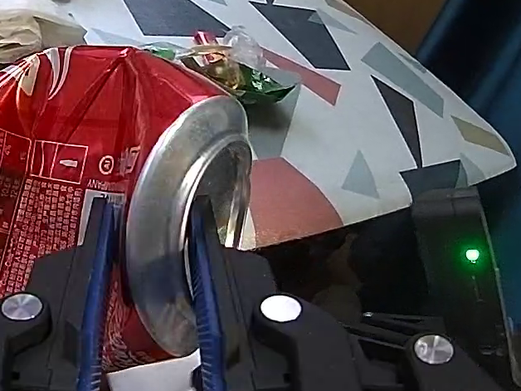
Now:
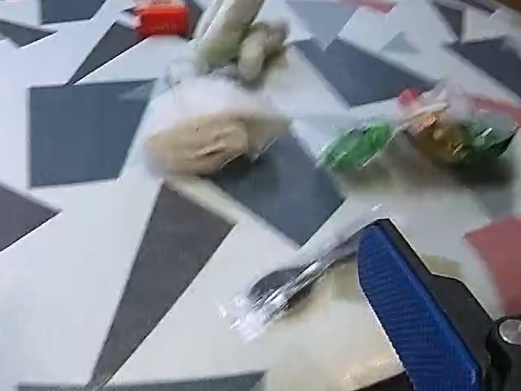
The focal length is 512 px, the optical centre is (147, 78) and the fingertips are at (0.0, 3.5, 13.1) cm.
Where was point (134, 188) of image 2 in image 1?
out of view
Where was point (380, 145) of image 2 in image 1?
[161, 68]
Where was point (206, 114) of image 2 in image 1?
[8, 11]
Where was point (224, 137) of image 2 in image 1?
[19, 34]
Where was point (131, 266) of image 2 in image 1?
out of view
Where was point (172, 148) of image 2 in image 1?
out of view
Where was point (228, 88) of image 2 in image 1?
out of view
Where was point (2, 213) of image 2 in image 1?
out of view
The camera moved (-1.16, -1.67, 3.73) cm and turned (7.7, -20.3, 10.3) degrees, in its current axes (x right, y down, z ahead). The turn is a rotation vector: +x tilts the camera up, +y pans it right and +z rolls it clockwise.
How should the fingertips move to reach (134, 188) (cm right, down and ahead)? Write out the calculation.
In image 1: out of view, so can't triangulate
Depth ~ 34.1 cm
Right of the camera ~ -0.8 cm
Down from the camera ~ 7.5 cm
From the fingertips = (right, down, depth) - fingertips = (-0.8, 7.5, 34.1) - (0.0, 3.5, 13.1) = (-0.8, 4.0, 21.0) cm
Between the fingers? no
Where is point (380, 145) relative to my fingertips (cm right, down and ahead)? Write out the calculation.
In image 1: (161, 68)
Lens distortion: too large to triangulate
Depth ~ 31.9 cm
Right of the camera ~ 15.8 cm
Down from the camera ~ 4.5 cm
From the fingertips = (right, down, depth) - fingertips = (15.8, 4.5, 31.9) - (0.0, 3.5, 13.1) = (15.8, 1.0, 18.8) cm
Between the fingers? no
